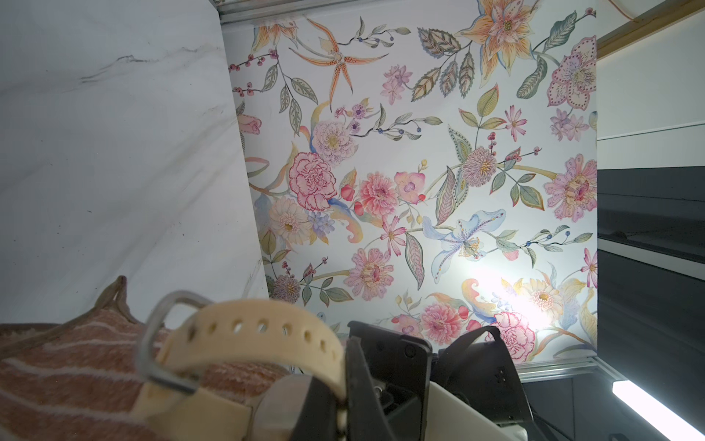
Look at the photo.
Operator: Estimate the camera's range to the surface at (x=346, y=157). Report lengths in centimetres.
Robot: 68.7 cm.
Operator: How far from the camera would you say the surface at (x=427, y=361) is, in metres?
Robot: 0.151 m.
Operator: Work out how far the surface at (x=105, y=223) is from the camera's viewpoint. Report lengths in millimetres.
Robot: 260 mm.
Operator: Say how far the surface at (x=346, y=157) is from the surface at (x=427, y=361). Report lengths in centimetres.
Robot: 58.7 cm.
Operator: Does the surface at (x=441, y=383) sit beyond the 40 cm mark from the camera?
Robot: No.
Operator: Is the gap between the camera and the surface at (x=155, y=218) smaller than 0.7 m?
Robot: Yes.
